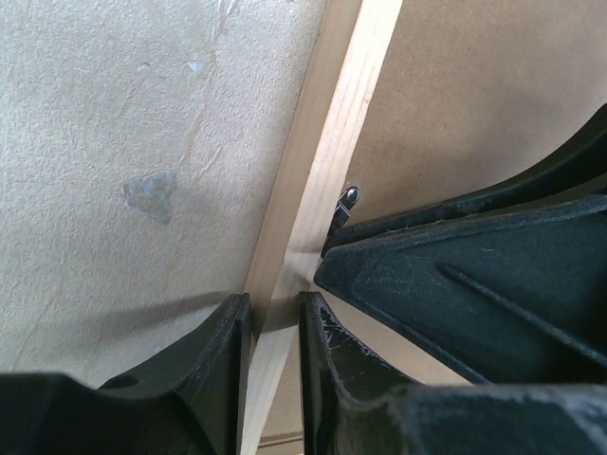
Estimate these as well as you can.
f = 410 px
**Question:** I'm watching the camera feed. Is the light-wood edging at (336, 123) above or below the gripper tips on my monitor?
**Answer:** above

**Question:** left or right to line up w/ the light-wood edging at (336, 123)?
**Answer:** right

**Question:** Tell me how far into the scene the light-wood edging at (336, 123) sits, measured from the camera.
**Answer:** ~12.9 cm

